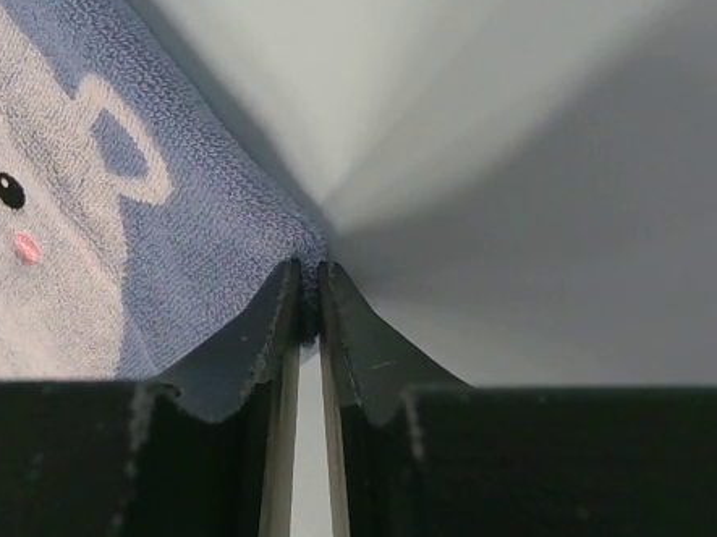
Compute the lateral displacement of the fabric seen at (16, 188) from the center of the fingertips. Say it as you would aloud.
nine centimetres to the left
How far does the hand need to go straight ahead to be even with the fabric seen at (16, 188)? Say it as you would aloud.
five centimetres
